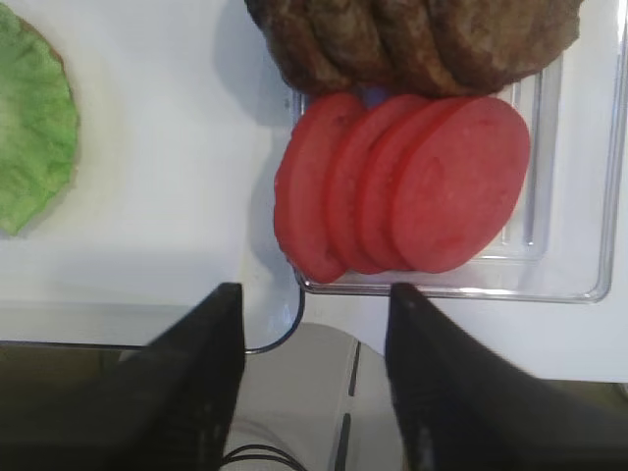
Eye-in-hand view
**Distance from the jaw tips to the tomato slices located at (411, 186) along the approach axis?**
3.3 in

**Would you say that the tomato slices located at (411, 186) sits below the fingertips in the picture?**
no

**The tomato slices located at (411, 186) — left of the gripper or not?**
no

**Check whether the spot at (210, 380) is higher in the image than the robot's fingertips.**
no

